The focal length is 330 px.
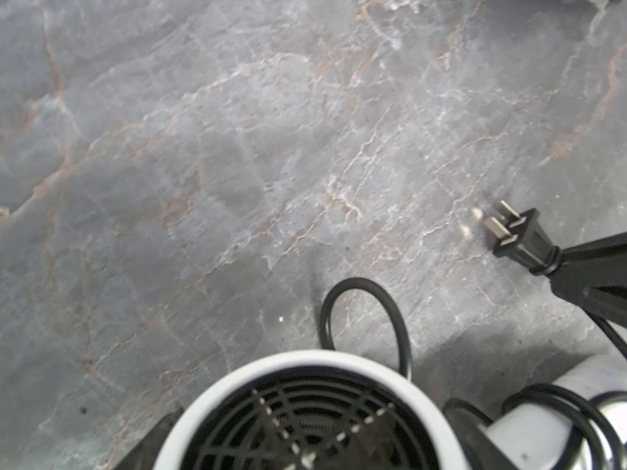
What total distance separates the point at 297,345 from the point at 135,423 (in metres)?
0.066

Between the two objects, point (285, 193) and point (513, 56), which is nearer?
point (285, 193)

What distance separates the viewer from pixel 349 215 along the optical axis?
6.15 inches

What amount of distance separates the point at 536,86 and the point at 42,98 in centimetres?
25.4

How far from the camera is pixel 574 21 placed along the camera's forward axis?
0.223 metres

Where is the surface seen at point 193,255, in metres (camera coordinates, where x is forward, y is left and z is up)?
(0.131, 0.048, -0.008)

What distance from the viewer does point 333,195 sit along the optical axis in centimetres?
15.4

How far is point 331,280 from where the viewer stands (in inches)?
5.92

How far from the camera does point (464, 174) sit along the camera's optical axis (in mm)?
181

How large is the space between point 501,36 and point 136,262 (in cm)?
22.9

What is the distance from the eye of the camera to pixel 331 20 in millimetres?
161

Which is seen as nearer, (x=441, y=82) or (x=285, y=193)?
(x=285, y=193)

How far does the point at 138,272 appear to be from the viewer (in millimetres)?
124

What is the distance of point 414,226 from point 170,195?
0.115 m

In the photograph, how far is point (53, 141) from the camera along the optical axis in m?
0.119

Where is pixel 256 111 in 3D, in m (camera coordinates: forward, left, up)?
(0.145, 0.025, 0.051)

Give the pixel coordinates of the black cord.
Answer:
(581, 428)

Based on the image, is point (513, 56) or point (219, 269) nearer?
point (219, 269)

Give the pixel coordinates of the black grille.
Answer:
[309,448]
